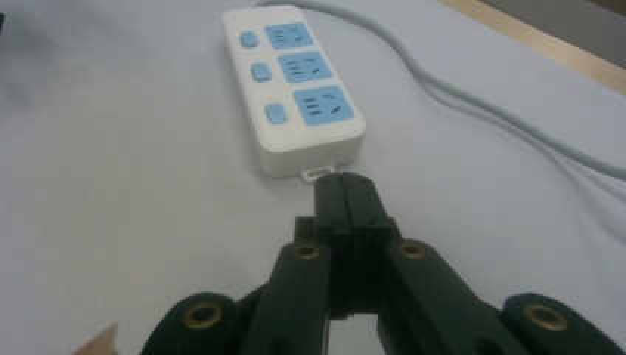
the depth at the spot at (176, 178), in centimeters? ~20.6 centimeters
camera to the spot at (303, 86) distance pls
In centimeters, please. ~22.3 centimeters
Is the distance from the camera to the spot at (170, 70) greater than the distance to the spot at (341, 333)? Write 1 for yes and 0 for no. 1
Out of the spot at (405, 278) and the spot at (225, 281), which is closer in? The spot at (405, 278)
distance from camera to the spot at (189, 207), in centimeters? ~19.5 centimeters
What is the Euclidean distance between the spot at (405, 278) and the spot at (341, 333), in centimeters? ~11.5 centimeters
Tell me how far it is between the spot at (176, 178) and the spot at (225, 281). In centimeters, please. ~7.7 centimeters
